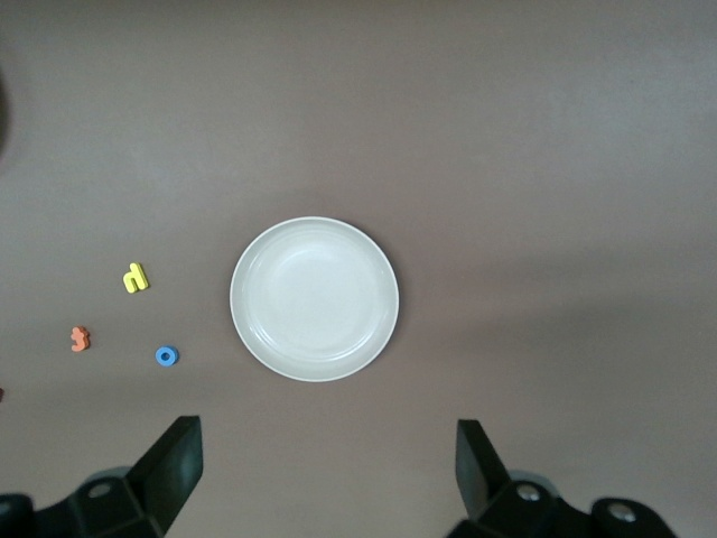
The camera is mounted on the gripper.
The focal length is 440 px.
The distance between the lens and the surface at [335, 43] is 485 millimeters.
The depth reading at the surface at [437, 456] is 567 millimeters.
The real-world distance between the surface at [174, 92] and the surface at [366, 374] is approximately 409 millimeters.
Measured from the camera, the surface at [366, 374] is 550 millimeters away.
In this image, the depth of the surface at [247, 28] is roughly 485 millimeters.
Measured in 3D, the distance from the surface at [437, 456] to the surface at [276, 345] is 257 millimeters.
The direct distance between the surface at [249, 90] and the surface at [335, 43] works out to 111 millimeters.
